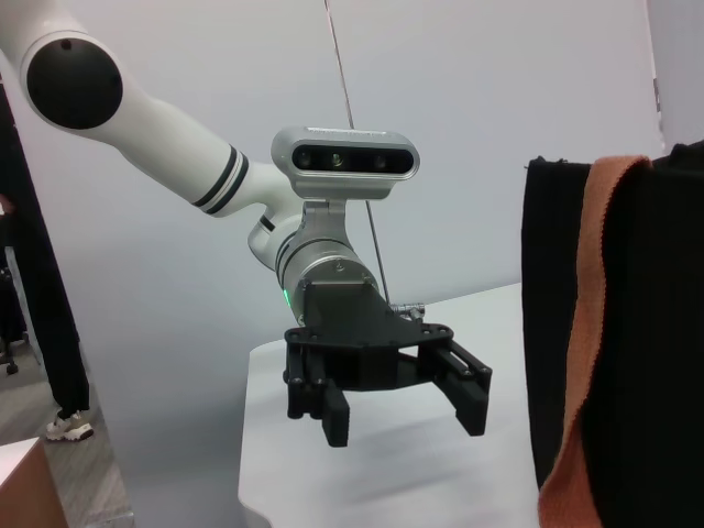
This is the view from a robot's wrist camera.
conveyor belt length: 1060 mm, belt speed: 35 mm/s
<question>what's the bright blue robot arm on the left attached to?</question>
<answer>the arm is actually white with black bands, and it's attached to a black gripper with a silver camera above it.</answer>
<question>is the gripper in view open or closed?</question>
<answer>it's open, with a gap between its two fingers.</answer>
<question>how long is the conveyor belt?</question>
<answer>1060 mm</answer>
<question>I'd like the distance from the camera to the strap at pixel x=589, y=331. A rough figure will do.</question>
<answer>~12 inches.</answer>
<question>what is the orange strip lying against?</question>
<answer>it's hanging against the black fabric-like thing on the right.</answer>
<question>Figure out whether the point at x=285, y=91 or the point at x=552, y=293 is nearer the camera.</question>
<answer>The point at x=552, y=293.</answer>
